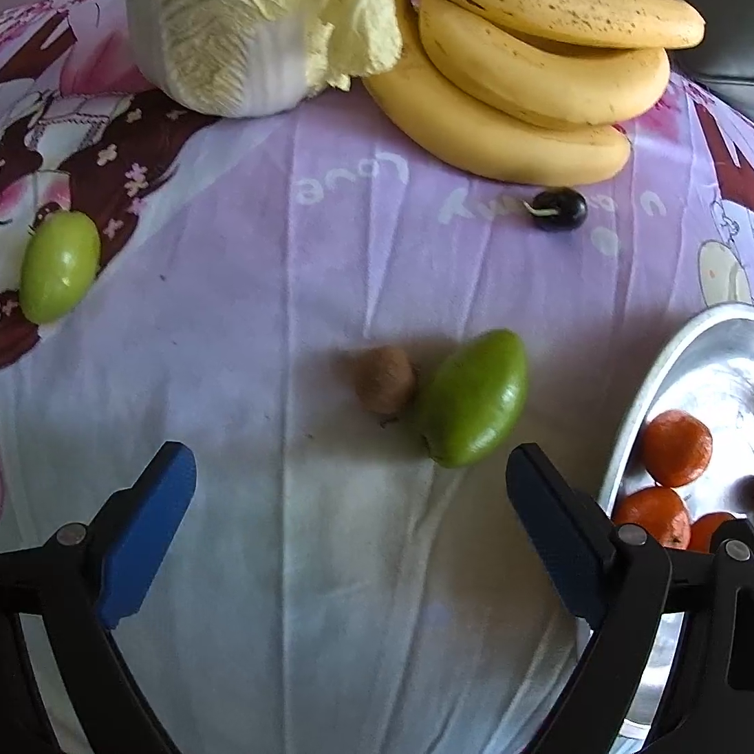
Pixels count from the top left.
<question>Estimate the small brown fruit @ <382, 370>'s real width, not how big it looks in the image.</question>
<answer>0.022 meters</answer>
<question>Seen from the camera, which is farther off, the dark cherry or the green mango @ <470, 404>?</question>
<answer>the dark cherry</answer>
